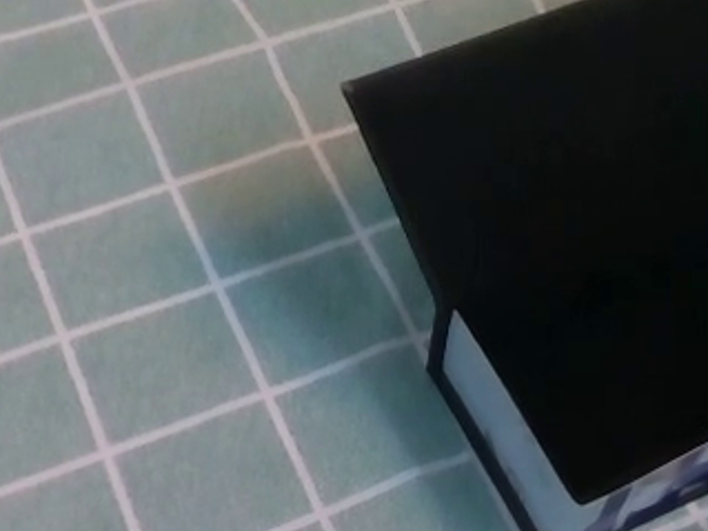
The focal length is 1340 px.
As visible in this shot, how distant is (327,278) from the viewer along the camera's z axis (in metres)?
0.40

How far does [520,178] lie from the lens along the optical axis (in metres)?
0.36

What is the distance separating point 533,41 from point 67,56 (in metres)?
0.16

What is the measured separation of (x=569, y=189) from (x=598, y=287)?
0.03 meters

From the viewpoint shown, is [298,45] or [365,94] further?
[298,45]

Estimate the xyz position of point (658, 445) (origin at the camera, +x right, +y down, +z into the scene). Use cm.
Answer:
(7.5, 4.4, 33.3)

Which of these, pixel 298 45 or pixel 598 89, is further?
pixel 298 45

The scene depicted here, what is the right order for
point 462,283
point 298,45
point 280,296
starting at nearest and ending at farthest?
point 462,283 < point 280,296 < point 298,45

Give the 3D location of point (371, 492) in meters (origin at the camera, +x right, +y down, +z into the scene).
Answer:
(0.005, 0.062, 0.367)

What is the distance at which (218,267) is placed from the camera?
0.41 metres

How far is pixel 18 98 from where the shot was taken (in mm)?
439

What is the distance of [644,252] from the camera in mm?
356

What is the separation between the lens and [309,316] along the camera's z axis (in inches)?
15.64

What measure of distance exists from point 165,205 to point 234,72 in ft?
0.19

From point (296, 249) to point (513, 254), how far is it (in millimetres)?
82

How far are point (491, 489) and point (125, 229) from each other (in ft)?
0.45

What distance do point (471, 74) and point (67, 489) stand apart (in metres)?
0.16

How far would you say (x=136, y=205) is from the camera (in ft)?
1.37

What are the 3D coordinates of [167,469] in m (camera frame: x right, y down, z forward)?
(-0.051, 0.056, 0.370)

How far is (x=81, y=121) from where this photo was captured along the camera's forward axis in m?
0.43

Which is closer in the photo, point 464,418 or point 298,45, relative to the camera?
point 464,418

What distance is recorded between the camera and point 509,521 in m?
0.36

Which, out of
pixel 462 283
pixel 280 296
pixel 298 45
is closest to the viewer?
pixel 462 283
